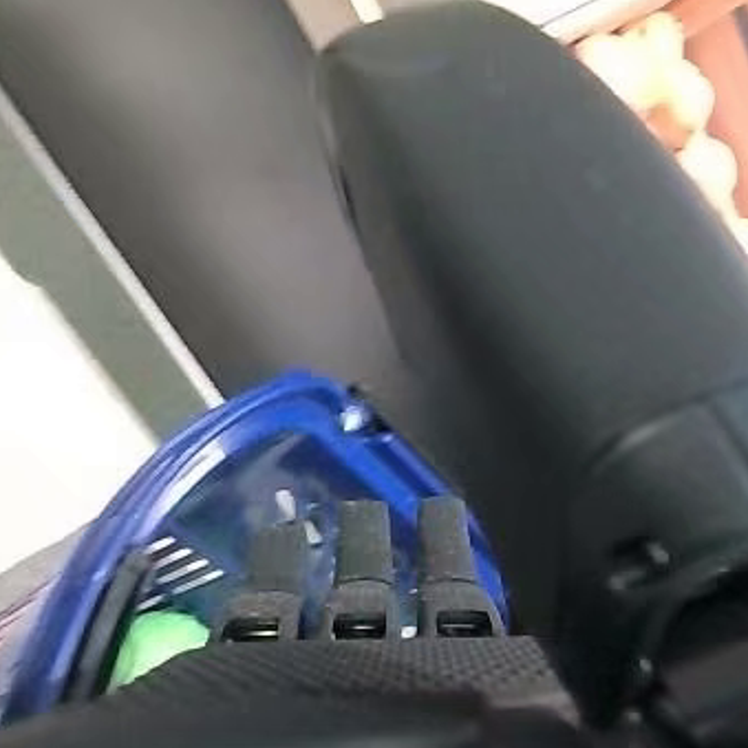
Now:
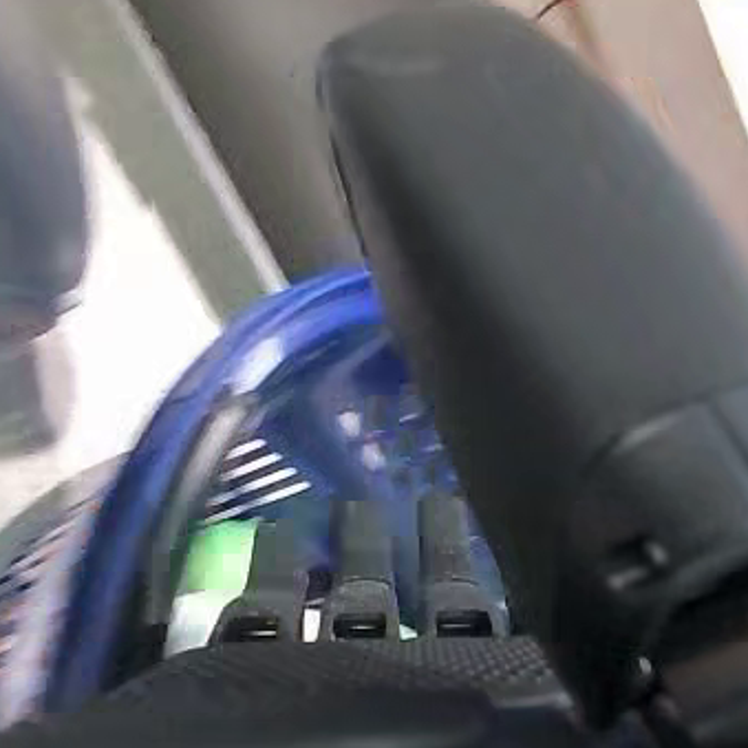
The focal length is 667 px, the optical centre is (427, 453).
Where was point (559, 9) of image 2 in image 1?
hidden
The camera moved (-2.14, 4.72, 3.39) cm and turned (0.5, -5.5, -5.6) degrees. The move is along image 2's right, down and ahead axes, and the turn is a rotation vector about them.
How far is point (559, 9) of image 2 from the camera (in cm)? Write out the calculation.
Match in image 1: hidden, so can't triangulate
Depth ~ 34.7 cm
